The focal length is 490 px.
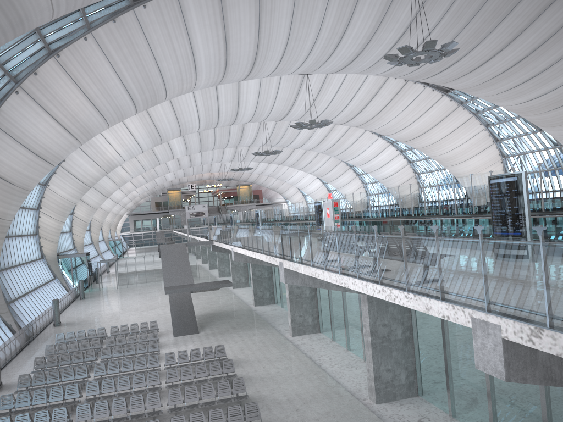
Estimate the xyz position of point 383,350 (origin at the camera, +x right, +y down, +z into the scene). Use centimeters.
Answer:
(338, 461, 1614)

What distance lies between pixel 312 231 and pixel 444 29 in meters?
25.3

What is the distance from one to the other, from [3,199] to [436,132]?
141ft

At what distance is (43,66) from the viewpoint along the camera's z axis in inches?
950

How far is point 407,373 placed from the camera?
53.6ft

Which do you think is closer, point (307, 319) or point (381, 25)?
point (307, 319)

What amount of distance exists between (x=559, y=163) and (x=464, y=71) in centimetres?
2710

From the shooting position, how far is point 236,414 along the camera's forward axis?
46.8 feet

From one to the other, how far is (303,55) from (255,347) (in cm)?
1944

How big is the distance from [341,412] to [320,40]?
2344 centimetres

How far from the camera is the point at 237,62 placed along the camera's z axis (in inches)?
1224

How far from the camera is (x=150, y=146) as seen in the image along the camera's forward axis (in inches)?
1932

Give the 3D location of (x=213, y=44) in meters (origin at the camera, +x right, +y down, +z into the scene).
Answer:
(-3.99, -9.72, 28.40)

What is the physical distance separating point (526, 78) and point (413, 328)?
2824 centimetres

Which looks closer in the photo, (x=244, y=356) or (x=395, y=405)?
(x=395, y=405)

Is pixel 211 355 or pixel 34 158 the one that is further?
pixel 34 158

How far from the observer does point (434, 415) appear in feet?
48.7

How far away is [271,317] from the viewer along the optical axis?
102 ft

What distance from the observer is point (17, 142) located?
2623 centimetres

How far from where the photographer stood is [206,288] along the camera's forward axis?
86.1 ft

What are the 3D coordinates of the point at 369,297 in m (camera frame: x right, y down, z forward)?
(2.89, 2.85, 16.07)

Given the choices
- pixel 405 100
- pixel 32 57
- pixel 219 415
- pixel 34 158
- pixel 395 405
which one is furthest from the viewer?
pixel 405 100

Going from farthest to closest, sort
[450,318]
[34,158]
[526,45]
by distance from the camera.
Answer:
[526,45] → [34,158] → [450,318]
